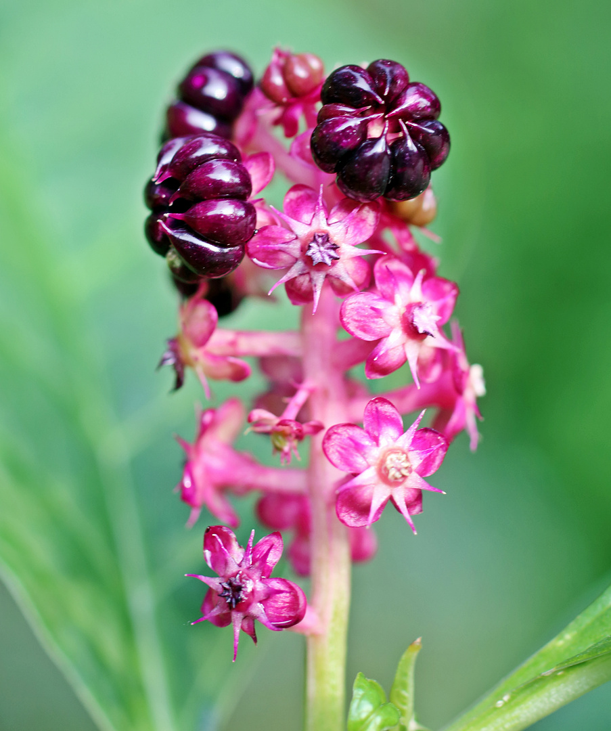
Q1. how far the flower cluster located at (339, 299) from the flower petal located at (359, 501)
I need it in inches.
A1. around 0.6 inches

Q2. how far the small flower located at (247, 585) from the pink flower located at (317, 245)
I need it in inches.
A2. around 0.8 inches

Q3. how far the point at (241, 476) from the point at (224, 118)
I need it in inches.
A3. around 0.9 inches

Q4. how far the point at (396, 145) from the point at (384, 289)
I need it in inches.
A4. around 0.3 inches

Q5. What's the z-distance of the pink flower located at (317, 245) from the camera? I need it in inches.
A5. around 2.7 inches

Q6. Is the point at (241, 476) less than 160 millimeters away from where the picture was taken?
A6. yes

